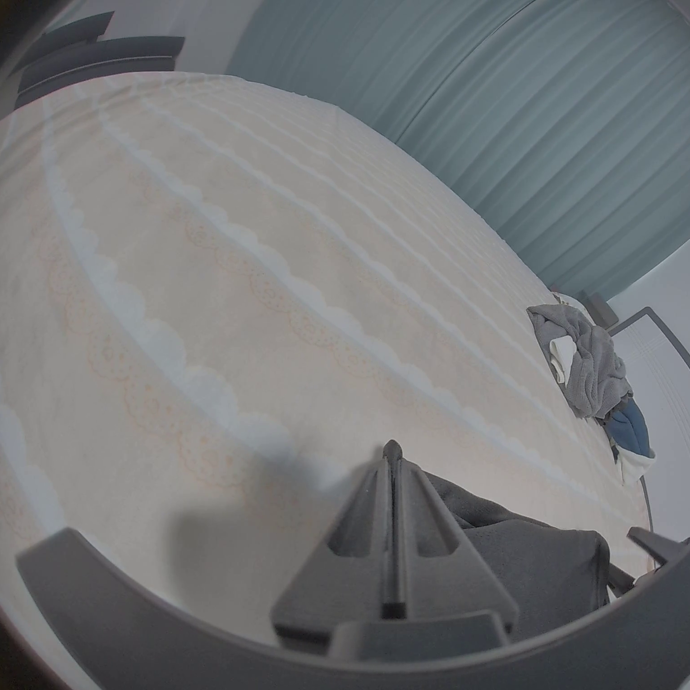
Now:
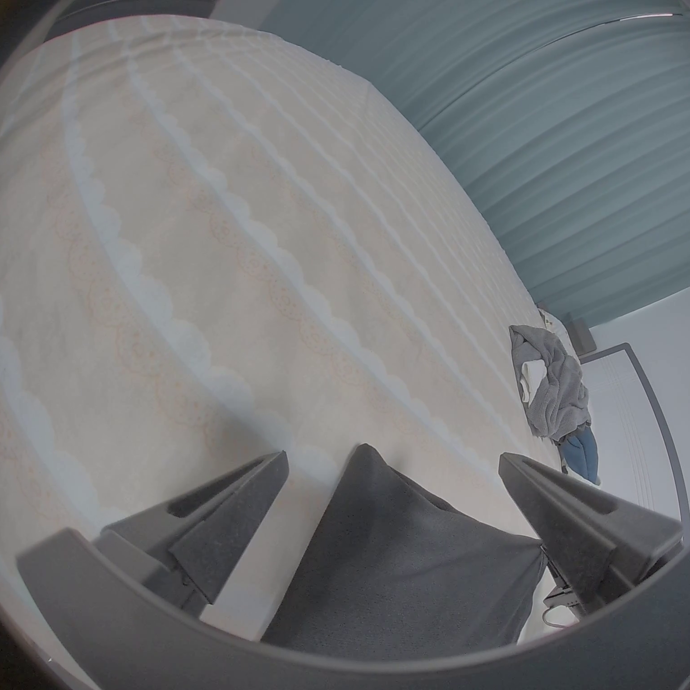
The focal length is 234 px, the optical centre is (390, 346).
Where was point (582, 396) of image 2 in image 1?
[618, 365]
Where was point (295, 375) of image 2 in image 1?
[288, 370]
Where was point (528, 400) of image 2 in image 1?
[563, 380]
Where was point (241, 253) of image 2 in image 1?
[220, 253]
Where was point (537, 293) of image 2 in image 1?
[547, 277]
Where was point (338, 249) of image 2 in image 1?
[326, 242]
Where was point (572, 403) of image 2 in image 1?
[610, 375]
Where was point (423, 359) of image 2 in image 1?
[441, 344]
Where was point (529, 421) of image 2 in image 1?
[569, 402]
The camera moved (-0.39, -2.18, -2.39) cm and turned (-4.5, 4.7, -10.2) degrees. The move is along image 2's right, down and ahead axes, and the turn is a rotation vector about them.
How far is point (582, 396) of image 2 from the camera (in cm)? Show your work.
In image 1: (618, 365)
Lens distortion: too large to triangulate
Estimated depth: about 41.3 cm
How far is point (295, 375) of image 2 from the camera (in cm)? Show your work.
In image 1: (288, 370)
Lens distortion: small
Without the rotation = (288, 370) rotated by (4.5, -4.7, 10.2) degrees = (263, 331)
Shift in y = 331 - 375 = -44 px
Pixels from centre = 331 - 346 = -15 px
Depth = (focal length * move down - pixels from centre * move ahead) / shift = (234 * (-2.18) - (-15) * (-2.39)) / (-44) = (-510.12 - 35.85) / (-44) = -545.97 / (-44) = 12.4 cm
